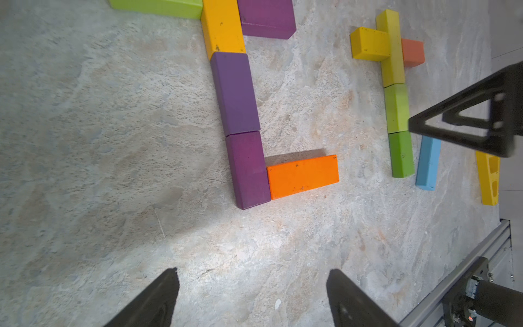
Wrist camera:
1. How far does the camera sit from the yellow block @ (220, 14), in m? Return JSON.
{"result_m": 0.139}
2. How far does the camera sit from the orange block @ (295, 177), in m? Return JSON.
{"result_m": 0.171}
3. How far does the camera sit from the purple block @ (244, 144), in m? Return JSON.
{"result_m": 0.149}
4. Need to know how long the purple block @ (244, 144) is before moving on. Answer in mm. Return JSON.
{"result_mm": 57}
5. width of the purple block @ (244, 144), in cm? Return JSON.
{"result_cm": 2.9}
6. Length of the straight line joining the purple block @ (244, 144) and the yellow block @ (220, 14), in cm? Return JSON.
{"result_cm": 9.4}
